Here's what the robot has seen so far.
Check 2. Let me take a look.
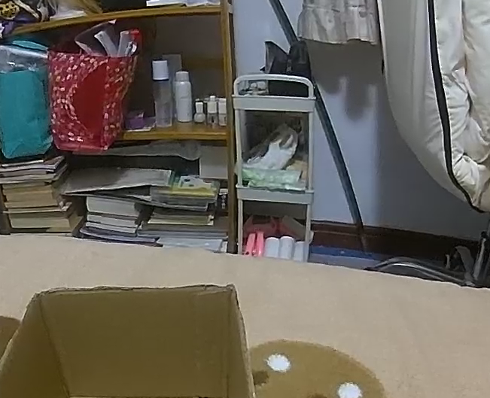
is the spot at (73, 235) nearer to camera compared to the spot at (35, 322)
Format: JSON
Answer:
{"result": false}
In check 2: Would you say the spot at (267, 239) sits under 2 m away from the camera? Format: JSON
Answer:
{"result": true}
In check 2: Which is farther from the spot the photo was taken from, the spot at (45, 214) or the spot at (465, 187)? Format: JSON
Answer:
{"result": "spot at (45, 214)"}
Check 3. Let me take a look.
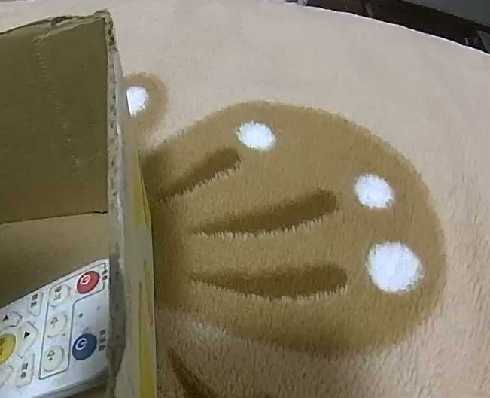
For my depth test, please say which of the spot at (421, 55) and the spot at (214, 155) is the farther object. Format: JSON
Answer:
{"result": "spot at (421, 55)"}
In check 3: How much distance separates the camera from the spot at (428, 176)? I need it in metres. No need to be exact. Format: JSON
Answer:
{"result_m": 0.26}
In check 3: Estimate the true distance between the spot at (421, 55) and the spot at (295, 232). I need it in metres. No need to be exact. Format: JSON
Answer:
{"result_m": 0.24}
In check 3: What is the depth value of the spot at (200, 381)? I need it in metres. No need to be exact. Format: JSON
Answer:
{"result_m": 0.17}
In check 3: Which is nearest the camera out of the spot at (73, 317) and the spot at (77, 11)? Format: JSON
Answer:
{"result": "spot at (73, 317)"}
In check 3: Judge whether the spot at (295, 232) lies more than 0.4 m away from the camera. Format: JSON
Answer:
{"result": false}
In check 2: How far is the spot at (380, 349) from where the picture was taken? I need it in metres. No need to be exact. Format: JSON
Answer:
{"result_m": 0.43}
